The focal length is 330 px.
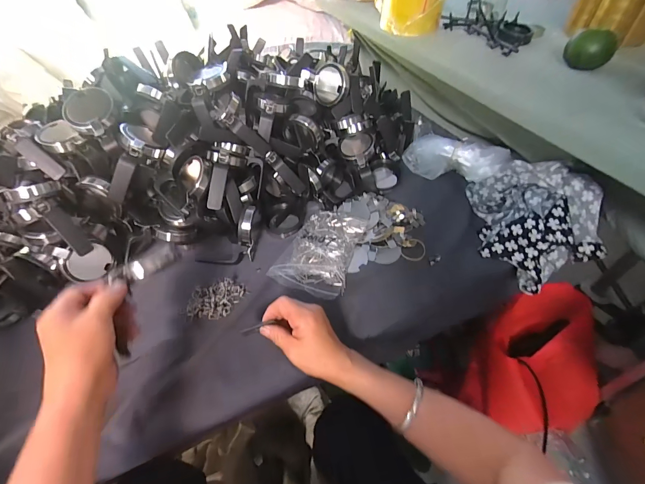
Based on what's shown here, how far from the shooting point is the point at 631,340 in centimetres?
79.5

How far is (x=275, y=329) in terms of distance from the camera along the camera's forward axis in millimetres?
405

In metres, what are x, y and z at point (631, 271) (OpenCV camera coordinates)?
(0.670, 0.063, 0.705)

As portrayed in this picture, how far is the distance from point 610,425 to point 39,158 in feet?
4.02

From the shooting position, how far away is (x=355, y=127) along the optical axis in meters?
0.62

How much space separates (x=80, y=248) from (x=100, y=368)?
24.1 cm

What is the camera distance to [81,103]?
0.48 meters

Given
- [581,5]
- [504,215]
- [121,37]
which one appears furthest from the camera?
[121,37]

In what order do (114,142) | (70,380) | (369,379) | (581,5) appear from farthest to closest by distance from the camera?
1. (581,5)
2. (114,142)
3. (369,379)
4. (70,380)

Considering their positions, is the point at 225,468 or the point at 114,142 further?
the point at 225,468

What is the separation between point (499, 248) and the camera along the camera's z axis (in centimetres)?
51.8

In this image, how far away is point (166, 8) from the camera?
2172mm

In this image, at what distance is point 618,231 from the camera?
0.58 meters

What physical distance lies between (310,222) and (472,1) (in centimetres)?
70.7

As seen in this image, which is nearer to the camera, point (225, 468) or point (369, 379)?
point (369, 379)

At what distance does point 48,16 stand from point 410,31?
2384mm

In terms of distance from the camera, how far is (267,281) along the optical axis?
51.0 cm

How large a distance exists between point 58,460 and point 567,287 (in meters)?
0.89

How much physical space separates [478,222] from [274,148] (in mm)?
389

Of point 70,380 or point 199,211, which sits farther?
point 199,211

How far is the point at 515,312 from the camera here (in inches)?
30.15

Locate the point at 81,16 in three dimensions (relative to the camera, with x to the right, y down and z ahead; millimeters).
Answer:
(-1469, -1376, 1989)

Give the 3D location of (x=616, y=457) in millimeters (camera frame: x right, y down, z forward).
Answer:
(617, 452, 684)
